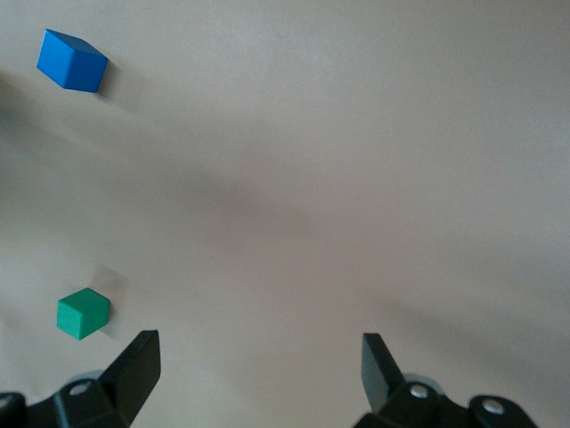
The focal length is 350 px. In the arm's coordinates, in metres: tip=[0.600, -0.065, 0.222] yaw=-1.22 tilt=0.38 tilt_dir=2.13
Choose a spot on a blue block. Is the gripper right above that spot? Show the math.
Blue block: at (68, 60)
Spot straight below the gripper: (352, 231)
Gap right in the image ~ -0.328 m
Gap up in the image ~ 0.196 m
Image right, in the arm's axes = (cos(yaw), sin(yaw)) = (cos(-1.22), sin(-1.22)) = (0.344, -0.939)
Image up, in the arm's axes = (-sin(yaw), cos(yaw)) = (0.939, 0.344)
Move = gap right * image right + gap up * image up = -0.328 * (0.344, -0.939) + 0.196 * (0.939, 0.344) = (0.071, 0.375) m
Target = tip + move = (0.600, -0.065) + (0.071, 0.375) = (0.671, 0.310) m
Length of the move = sqrt(0.071**2 + 0.375**2) = 0.382 m
Lined up (within 0.02 m)? 0.382 >= 0.02, so no
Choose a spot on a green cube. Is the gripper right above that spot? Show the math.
Green cube: at (82, 311)
Spot straight below the gripper: (352, 231)
Gap right in the image ~ -0.381 m
Gap up in the image ~ -0.139 m
Image right, in the arm's axes = (cos(yaw), sin(yaw)) = (cos(-1.22), sin(-1.22)) = (0.344, -0.939)
Image up, in the arm's axes = (-sin(yaw), cos(yaw)) = (0.939, 0.344)
Move = gap right * image right + gap up * image up = -0.381 * (0.344, -0.939) + (-0.139) * (0.939, 0.344) = (-0.262, 0.310) m
Target = tip + move = (0.600, -0.065) + (-0.262, 0.310) = (0.338, 0.245) m
Length of the move = sqrt((-0.262)**2 + 0.310**2) = 0.406 m
Lined up (within 0.02 m)? 0.406 >= 0.02, so no
